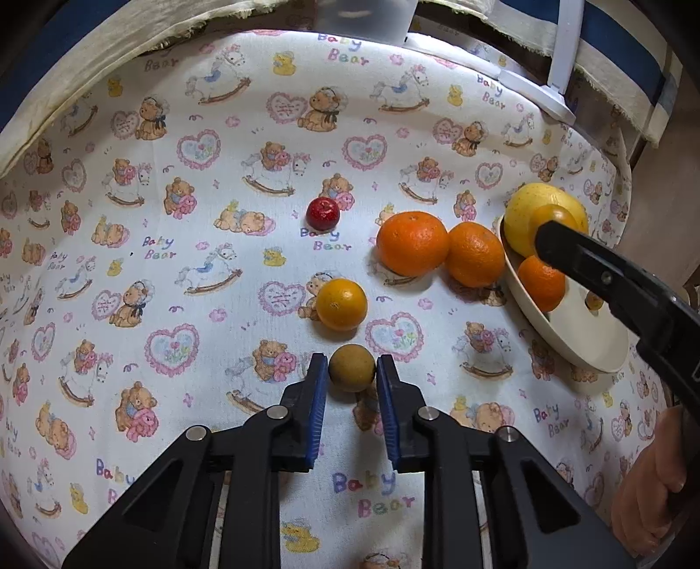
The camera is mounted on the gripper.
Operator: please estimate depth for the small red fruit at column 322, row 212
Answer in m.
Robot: 0.193
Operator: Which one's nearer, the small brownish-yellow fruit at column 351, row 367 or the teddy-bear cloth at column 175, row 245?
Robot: small brownish-yellow fruit
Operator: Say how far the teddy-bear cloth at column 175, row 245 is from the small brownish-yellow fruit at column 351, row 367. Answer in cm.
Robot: 15.9
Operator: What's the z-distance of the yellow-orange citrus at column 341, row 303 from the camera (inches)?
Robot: 5.5
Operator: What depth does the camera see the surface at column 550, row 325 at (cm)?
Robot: 14.5
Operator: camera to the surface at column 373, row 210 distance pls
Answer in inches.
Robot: 8.8
